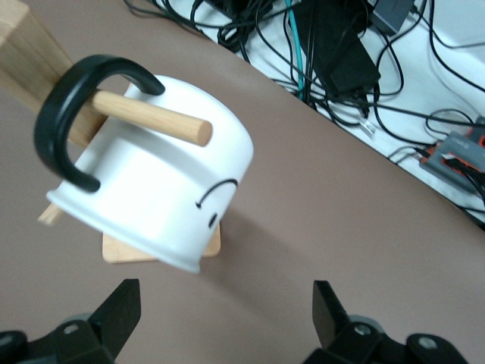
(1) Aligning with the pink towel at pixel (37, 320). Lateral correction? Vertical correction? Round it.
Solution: I don't see a pink towel.
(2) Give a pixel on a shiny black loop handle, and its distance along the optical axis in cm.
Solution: (64, 122), 12 cm
